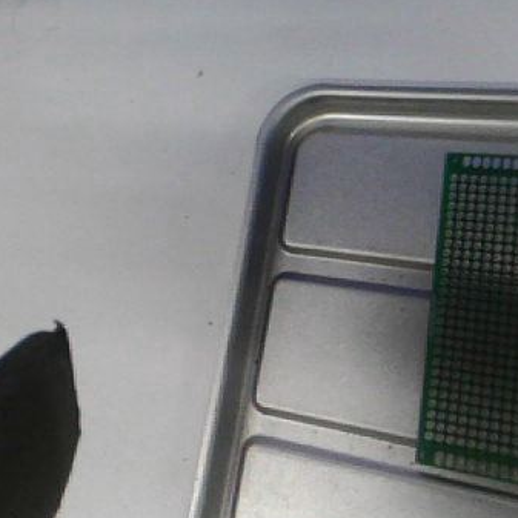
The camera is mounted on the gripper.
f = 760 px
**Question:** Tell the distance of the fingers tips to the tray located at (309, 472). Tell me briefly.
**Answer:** The fingertips are 9.4 centimeters from the tray.

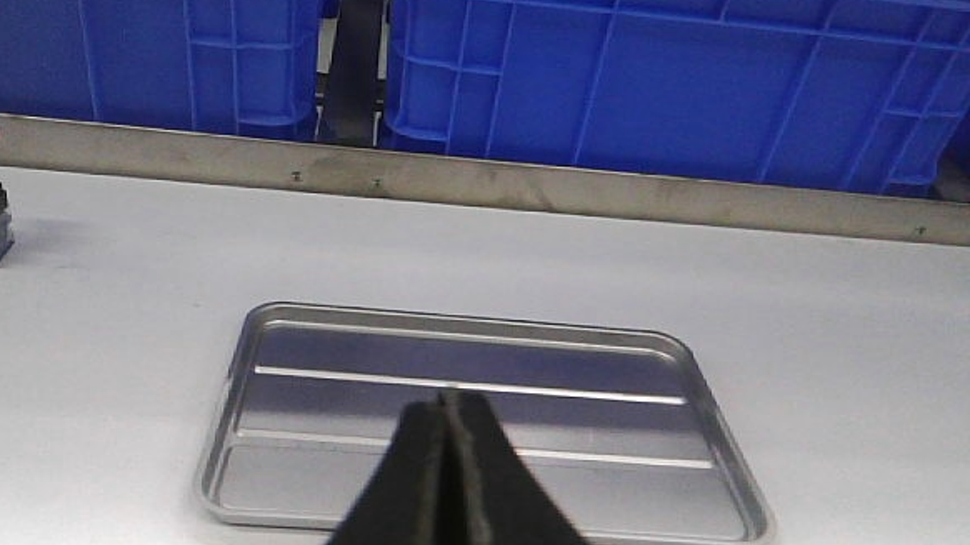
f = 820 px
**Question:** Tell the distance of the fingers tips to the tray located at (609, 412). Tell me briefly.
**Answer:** The fingertips are 30.1 centimeters from the tray.

